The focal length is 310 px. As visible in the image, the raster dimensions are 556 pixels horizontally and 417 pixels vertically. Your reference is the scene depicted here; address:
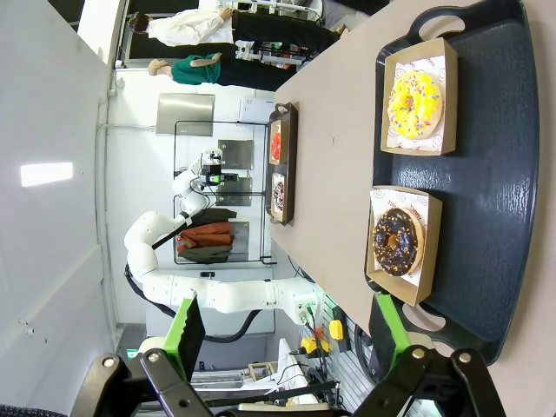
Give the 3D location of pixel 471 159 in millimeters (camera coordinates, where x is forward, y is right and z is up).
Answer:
(311, 221, 65)

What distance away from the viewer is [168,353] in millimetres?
100

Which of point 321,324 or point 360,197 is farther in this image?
point 321,324

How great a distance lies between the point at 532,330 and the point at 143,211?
456.8 cm

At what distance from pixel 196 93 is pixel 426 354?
15.281ft

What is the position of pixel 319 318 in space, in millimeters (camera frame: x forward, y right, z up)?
(1085, 145, -369)

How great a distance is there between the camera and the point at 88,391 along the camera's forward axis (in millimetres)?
74

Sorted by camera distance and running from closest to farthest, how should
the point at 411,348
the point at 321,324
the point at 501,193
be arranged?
the point at 411,348 < the point at 501,193 < the point at 321,324

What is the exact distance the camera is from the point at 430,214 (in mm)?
354

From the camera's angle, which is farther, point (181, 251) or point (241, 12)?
point (181, 251)

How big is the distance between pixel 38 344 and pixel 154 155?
2.959 meters

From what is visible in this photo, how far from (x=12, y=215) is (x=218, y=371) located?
3643 mm

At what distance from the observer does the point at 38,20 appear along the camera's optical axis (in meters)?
1.780

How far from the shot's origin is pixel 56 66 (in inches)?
91.91

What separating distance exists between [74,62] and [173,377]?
3926 mm

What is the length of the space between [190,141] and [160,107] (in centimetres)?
68.4

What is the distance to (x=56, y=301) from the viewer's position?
7.984 ft

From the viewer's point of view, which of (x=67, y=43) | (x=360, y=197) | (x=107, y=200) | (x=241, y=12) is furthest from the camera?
(x=107, y=200)

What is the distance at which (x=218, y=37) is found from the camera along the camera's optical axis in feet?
6.996

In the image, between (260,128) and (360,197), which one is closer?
(360,197)

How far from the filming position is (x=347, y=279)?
24.67 inches

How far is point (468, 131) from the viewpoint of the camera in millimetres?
311

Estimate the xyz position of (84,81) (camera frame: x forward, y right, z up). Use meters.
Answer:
(3.110, -2.387, 1.653)
